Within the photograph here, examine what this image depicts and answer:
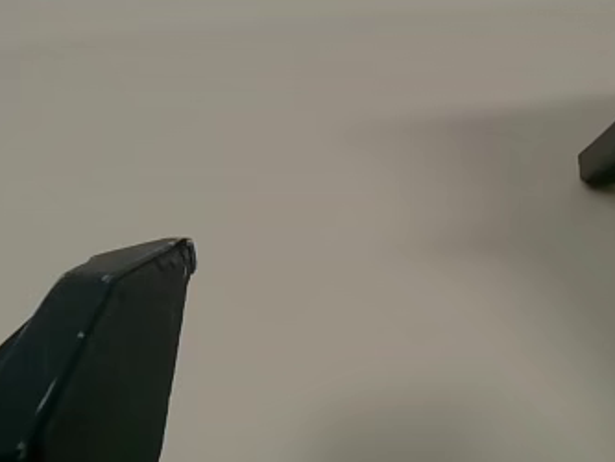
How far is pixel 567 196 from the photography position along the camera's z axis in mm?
249

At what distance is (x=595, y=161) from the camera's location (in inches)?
9.03

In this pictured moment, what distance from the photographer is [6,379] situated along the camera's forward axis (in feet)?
0.22

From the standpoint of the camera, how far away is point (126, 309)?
0.258ft
